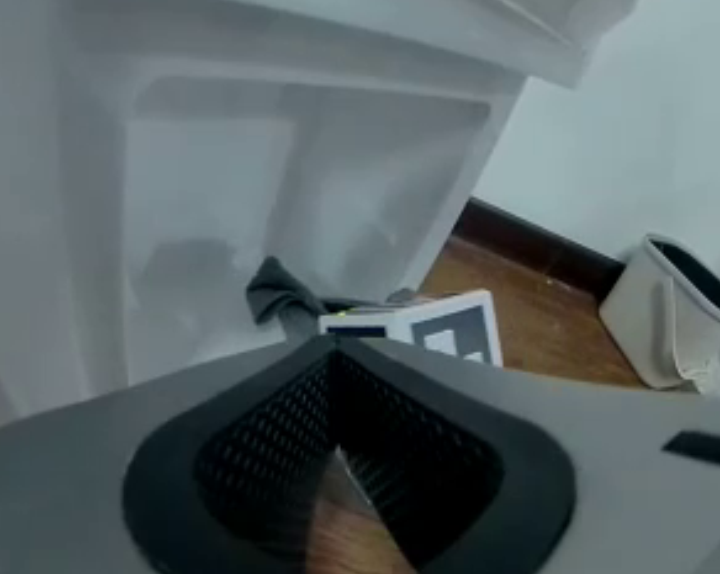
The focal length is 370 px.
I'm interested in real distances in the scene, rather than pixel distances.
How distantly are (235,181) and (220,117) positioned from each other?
0.240 feet

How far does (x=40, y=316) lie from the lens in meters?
0.099

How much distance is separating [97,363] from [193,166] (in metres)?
0.220

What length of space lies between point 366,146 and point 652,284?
25.49 inches

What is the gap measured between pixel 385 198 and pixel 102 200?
0.832ft

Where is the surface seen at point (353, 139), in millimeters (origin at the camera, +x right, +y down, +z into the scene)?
(-5, -132, 317)

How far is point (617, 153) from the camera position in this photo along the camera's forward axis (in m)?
0.606

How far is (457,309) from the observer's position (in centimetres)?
20.6

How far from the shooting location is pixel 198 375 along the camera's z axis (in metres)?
0.095

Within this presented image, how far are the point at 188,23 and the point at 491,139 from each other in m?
0.230

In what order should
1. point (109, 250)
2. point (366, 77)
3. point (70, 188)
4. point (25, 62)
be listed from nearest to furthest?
point (25, 62) → point (70, 188) → point (109, 250) → point (366, 77)

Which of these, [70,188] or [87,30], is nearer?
[87,30]

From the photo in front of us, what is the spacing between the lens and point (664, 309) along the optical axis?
0.606 meters

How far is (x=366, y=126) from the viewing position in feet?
0.991

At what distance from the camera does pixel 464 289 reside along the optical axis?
69.3 centimetres

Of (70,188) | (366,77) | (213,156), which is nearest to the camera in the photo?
(70,188)

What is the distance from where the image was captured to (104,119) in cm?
8.1

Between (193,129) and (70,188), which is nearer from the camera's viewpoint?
(70,188)

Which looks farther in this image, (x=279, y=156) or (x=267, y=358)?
(x=279, y=156)

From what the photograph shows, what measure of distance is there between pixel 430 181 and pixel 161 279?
0.916 feet

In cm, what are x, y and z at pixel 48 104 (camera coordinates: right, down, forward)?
(-7.2, -3.6, 6.1)

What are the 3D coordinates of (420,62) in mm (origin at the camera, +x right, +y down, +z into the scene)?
(31, -105, 154)

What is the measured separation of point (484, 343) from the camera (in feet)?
0.697
